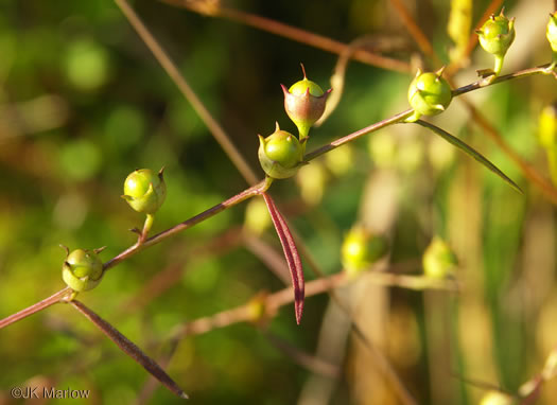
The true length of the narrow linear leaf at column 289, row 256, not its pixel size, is 1.5 centimeters.
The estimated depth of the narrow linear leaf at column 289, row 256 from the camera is 10.4 centimeters.
